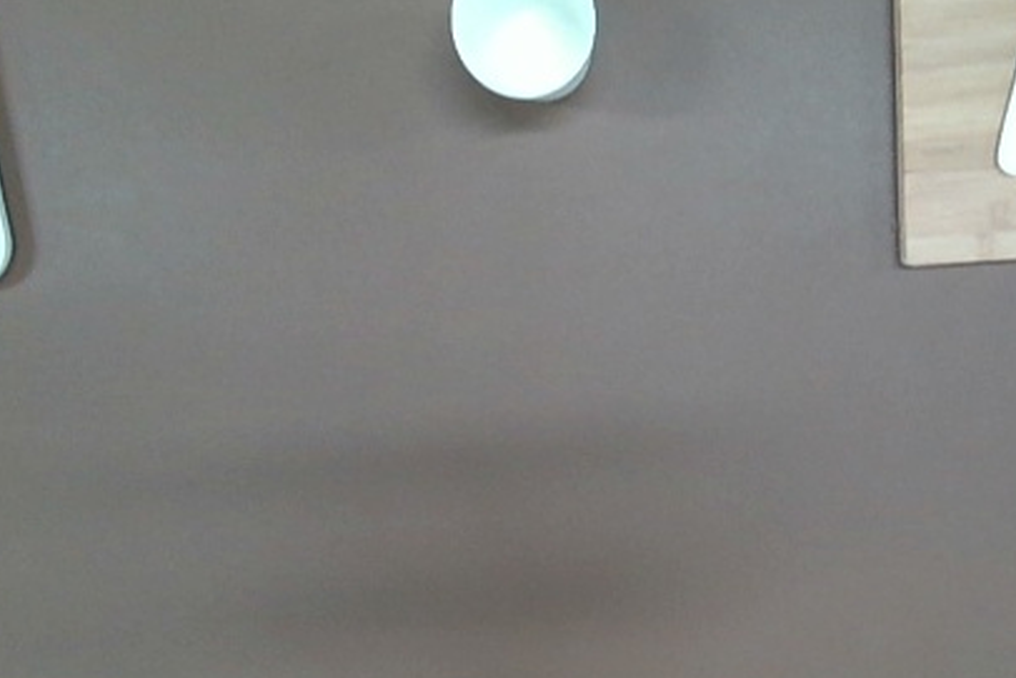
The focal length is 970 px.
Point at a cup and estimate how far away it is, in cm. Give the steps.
Pixel: (524, 18)
Opposite edges: (451, 21), (594, 21)
Size in pixels = 594 - 451 = 143 px
True size ≈ 7.5 cm
Distance from the camera = focal length · true size / size in pixels = 970 · 7.5 / 143 = 50.9 cm
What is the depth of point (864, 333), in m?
0.613
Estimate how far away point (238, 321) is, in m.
0.628
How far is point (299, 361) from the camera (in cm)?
63.2
